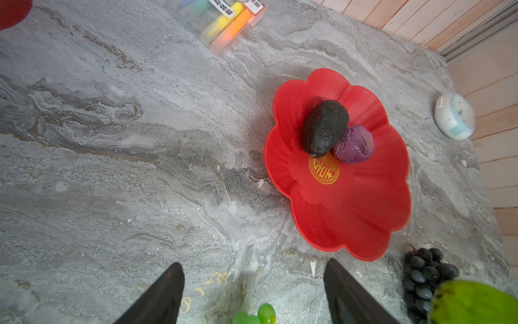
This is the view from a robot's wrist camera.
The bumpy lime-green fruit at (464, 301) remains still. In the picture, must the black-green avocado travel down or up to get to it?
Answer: down
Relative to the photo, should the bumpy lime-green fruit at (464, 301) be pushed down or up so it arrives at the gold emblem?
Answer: up
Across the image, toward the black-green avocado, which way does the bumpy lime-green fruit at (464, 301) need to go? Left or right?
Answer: left
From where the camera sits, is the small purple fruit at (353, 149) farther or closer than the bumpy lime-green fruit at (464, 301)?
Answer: farther
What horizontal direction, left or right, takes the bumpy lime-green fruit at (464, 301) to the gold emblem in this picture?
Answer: left
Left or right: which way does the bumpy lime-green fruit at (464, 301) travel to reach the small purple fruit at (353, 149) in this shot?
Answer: left
